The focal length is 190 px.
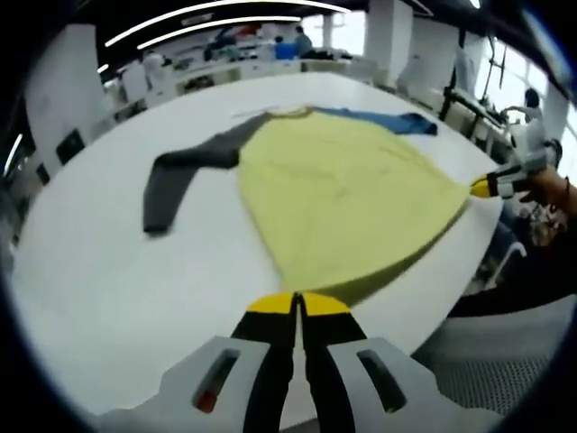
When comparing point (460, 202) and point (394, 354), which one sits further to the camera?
point (460, 202)

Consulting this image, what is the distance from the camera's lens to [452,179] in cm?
28.3

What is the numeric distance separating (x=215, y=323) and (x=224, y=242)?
9.0cm

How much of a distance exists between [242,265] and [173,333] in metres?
0.105

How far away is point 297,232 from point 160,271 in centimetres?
16.6

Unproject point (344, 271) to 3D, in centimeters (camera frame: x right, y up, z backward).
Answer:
(4.9, -5.9, -17.9)

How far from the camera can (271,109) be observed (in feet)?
1.532

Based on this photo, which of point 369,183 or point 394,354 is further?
point 369,183

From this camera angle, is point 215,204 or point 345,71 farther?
point 345,71

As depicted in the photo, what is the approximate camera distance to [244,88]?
0.672 m

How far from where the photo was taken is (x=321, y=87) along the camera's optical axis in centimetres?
66.6

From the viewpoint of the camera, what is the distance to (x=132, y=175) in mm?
296

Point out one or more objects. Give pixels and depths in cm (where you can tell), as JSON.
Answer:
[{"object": "grey sleeve", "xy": [180, 170], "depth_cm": 28.5}, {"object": "blue sleeve", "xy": [388, 118], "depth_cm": 45.5}, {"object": "white table", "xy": [99, 271]}]

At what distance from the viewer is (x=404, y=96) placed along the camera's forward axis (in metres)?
2.705

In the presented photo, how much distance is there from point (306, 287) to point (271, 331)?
10.2cm

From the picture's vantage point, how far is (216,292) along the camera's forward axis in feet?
0.534

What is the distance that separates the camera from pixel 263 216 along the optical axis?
0.735 ft

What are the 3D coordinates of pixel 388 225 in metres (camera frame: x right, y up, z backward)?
(0.112, -0.016, -0.213)
